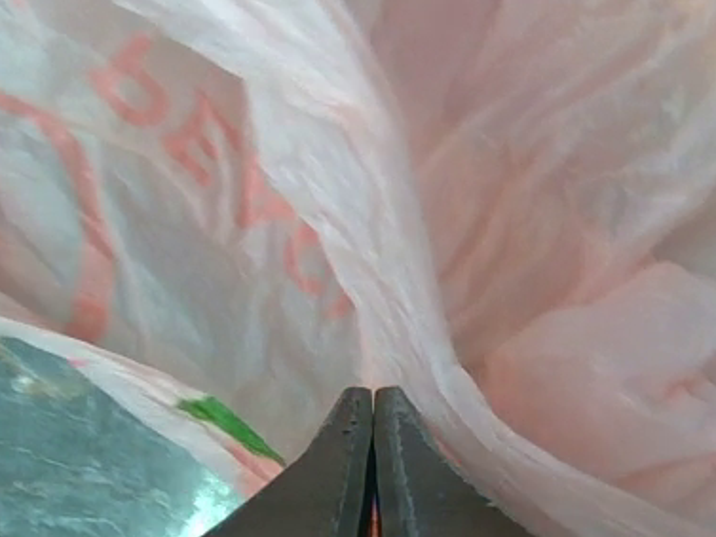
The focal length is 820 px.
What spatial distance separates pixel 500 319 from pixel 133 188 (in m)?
0.102

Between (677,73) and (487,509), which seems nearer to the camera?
(487,509)

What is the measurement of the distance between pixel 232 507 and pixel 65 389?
6.6cm

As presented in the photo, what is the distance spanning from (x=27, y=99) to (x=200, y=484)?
0.389ft

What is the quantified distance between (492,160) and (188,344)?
93 mm

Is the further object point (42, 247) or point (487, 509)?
point (42, 247)

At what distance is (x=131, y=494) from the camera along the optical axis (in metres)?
0.248

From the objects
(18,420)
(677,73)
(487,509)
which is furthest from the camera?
(18,420)

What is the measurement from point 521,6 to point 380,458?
15.5 cm

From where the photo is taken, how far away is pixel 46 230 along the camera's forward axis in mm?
220

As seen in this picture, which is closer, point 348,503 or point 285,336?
point 348,503

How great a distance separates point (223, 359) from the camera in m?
0.217

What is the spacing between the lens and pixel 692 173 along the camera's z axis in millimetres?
202

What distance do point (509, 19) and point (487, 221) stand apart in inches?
2.22

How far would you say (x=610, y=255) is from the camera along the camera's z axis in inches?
7.97

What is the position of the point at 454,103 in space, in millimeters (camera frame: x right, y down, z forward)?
(26, -44, 220)

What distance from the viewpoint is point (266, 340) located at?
8.54 inches

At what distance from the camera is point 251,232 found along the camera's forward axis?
8.63 inches

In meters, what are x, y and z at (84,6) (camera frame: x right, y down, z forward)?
(-0.070, -0.067, 0.217)

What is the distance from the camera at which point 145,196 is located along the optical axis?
0.221 meters

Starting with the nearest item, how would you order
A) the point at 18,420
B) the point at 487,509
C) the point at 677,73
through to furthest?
the point at 487,509 → the point at 677,73 → the point at 18,420

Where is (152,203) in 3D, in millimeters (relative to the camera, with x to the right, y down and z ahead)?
(-54, -17, 221)

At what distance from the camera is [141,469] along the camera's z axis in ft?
0.816
